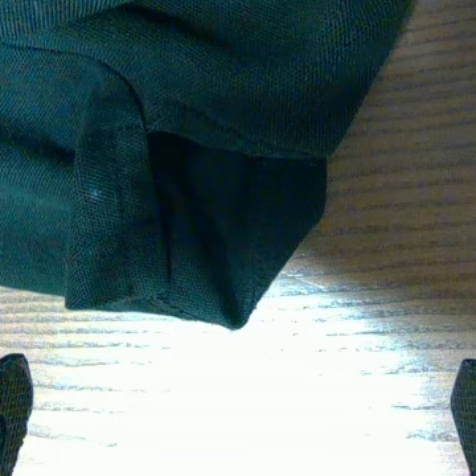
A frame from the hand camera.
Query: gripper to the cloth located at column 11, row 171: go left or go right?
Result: left
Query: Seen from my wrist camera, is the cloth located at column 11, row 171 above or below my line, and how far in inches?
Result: 1.3 in up
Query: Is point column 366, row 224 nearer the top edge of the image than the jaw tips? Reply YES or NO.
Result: YES
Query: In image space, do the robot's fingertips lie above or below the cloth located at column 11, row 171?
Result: below
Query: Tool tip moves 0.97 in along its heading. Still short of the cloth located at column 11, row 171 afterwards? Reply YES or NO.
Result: YES
